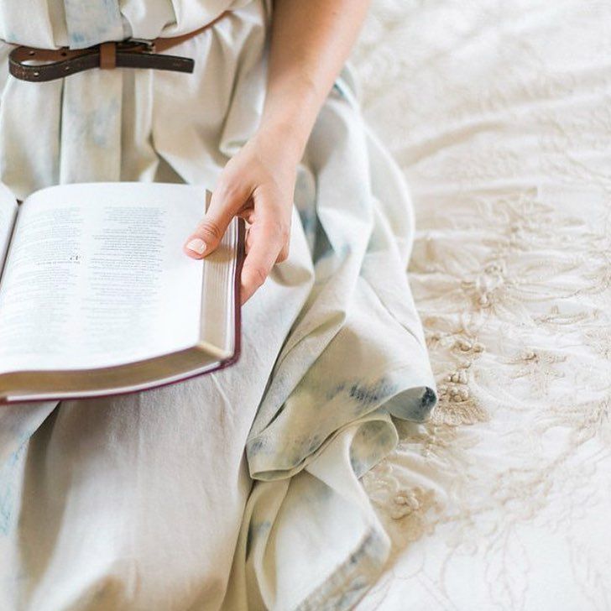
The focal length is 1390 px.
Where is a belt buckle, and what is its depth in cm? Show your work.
Pixel: (136, 45)
Endpoints: (117, 44), (154, 46)
Size in the image = √((154 - 117)² + (46 - 44)²) = 37 px
True size ≈ 3.9 cm
Distance = focal length × true size / size in the image = 1390 × 3.9 / 37 = 146.5 cm
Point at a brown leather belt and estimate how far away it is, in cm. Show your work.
Pixel: (101, 56)
Endpoints: (8, 66), (228, 13)
Size in the image = √((228 - 8)² + (66 - 13)²) = 226 px
True size ≈ 22.8 cm
Distance = focal length × true size / size in the image = 1390 × 22.8 / 226 = 140.2 cm
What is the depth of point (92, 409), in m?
1.28
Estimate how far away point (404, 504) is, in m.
1.29
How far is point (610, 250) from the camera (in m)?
1.49
